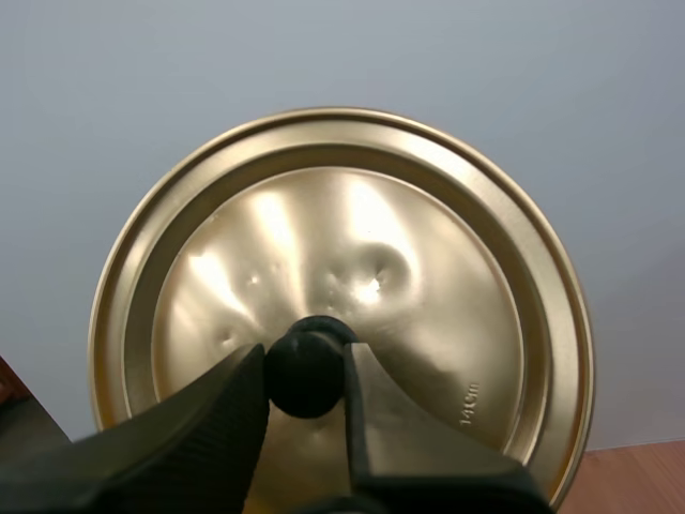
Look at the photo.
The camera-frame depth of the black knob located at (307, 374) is 12.1 centimeters.
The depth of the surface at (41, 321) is 43.9 centimeters.
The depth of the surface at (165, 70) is 32.2 centimeters.
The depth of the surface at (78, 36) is 31.1 centimeters.
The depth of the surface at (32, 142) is 34.8 centimeters.
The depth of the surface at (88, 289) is 41.8 centimeters.
